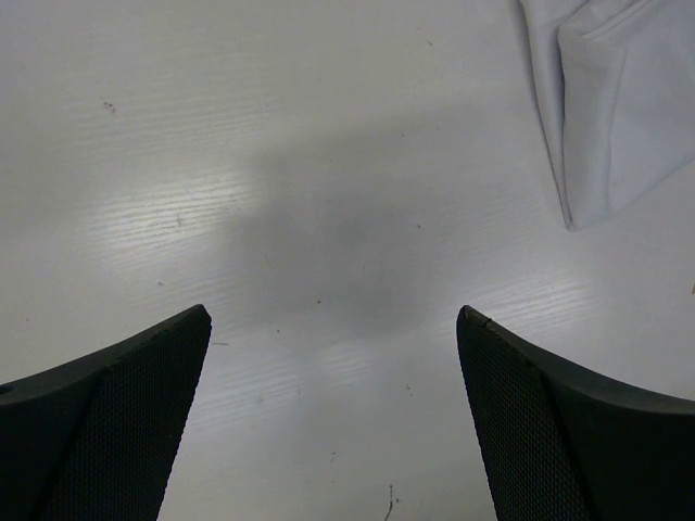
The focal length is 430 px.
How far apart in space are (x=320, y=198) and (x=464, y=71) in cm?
13.5

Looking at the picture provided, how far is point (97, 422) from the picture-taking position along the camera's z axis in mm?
83

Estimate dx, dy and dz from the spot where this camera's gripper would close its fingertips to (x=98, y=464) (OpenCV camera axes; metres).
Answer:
(-0.043, 0.023, -0.066)

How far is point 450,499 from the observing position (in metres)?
0.359

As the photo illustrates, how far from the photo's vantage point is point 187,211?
0.281 m

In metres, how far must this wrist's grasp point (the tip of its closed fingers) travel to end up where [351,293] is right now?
0.162

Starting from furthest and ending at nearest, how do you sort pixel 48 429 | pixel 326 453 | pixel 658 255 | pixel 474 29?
pixel 658 255 > pixel 326 453 > pixel 474 29 > pixel 48 429

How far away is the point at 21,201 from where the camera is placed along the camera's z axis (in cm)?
26.3

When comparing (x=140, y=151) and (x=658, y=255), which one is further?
(x=658, y=255)

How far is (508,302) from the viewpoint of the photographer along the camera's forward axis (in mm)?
336

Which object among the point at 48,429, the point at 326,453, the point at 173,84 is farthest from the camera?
the point at 326,453

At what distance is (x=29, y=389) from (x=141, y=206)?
8.70 inches

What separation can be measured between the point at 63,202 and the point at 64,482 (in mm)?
246

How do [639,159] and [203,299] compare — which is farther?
[639,159]

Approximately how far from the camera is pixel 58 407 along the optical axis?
0.072 m

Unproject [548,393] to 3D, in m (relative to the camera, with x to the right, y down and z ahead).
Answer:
(0.038, 0.024, 0.080)

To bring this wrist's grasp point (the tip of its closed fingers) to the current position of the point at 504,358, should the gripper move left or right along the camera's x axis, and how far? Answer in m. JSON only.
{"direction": "right", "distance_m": 0.044}

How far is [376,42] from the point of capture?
285mm

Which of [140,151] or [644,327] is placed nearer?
[140,151]

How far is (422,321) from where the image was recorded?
1.067 ft

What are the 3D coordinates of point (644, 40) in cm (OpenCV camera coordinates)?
(22.4, -16.9, 31.8)

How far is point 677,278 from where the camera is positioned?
0.361m

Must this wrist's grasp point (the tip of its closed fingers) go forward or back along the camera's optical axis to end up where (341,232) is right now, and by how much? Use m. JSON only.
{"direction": "forward", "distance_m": 0.153}

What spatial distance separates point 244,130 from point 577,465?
0.866 ft

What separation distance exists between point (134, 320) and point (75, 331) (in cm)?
3.8

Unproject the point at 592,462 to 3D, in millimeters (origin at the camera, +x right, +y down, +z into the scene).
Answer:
(38, 31, 65)
